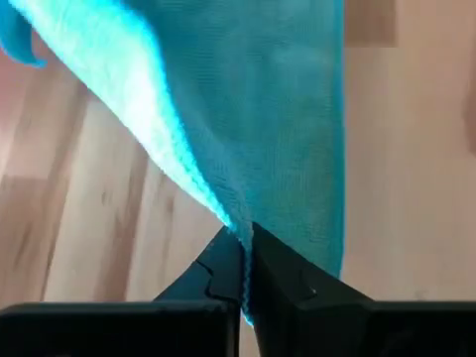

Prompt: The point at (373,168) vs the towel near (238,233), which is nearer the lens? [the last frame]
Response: the towel near (238,233)

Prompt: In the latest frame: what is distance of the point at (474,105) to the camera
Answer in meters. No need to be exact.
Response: ~0.17 meters

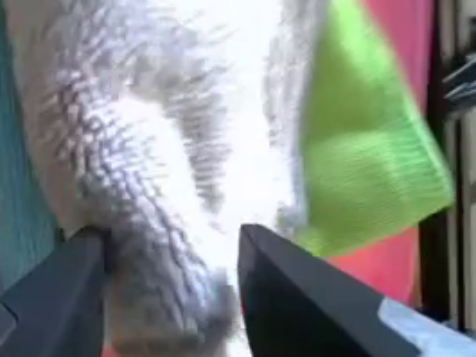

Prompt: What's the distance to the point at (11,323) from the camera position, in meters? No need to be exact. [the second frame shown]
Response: ~0.06 meters

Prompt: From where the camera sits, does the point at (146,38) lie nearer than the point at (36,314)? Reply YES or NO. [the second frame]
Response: NO

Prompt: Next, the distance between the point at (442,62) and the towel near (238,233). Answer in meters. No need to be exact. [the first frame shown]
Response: ~0.15 meters

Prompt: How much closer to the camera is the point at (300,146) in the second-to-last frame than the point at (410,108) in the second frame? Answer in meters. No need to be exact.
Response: 0.08 meters

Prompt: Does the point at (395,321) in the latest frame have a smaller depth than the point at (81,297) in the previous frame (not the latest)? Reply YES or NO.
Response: YES

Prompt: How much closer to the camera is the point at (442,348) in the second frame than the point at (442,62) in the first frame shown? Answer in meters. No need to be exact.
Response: 0.11 meters

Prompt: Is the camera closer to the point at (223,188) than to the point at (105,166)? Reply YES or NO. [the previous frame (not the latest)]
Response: YES

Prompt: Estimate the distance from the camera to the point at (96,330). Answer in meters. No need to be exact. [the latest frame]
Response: ~0.09 meters

